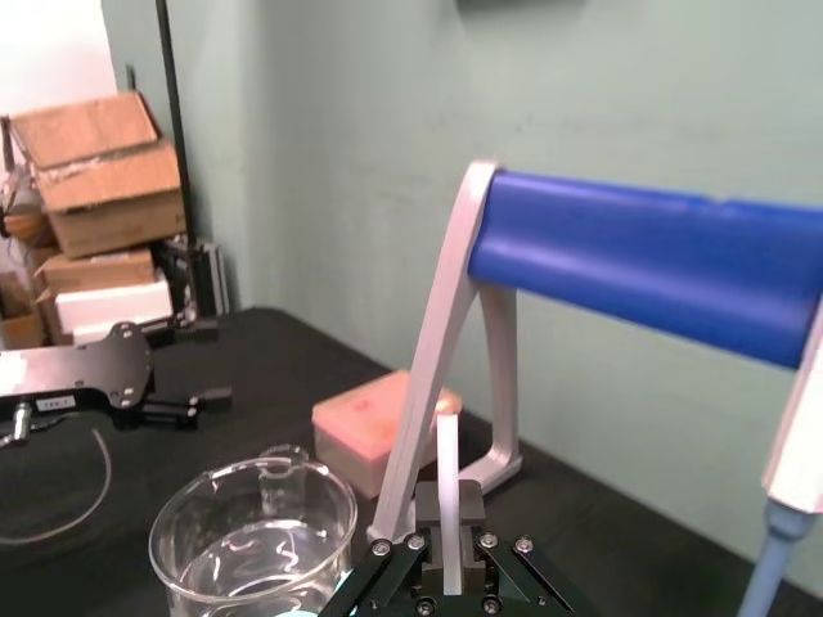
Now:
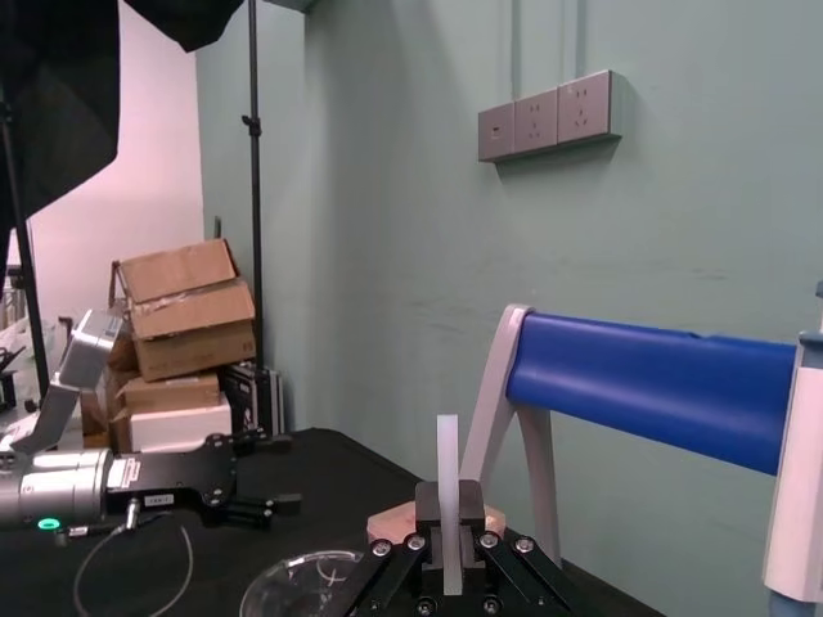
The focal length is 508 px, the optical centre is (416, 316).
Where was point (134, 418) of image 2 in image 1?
[60, 299]
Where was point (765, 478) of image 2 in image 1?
[720, 352]
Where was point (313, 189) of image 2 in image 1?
[238, 30]
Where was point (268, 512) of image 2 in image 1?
[192, 411]
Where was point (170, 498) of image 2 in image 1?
[70, 400]
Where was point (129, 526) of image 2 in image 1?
[17, 436]
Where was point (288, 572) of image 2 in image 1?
[212, 484]
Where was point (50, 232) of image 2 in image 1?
out of view
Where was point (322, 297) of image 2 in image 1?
[258, 162]
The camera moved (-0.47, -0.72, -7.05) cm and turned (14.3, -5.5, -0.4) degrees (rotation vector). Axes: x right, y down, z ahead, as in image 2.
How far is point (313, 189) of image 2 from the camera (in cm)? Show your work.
Same point in image 1: (238, 30)
Lens distortion: small
Without the rotation = (238, 30) rotated by (-14.3, 5.5, 0.4) degrees = (307, 183)
Parallax in x = 307 − 313 = -6 px, too small to triangulate
Depth by eye ≈ 151.2 cm
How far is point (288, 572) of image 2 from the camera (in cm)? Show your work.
Same point in image 1: (212, 484)
Lens distortion: small
Without the rotation = (212, 484) rotated by (-14.3, 5.5, 0.4) degrees = (244, 630)
Parallax in y = 630 − 572 = 58 px
Pixels from centre = 630 − 316 = 314 px
Depth = (focal length × move down − pixels from centre × move ahead) / parallax = (508 × (-0.72) − 314 × (-7.05)) / 58 = (-365.76 − (-2213.7)) / 58 = 1847.94 / 58 = 31.9 cm
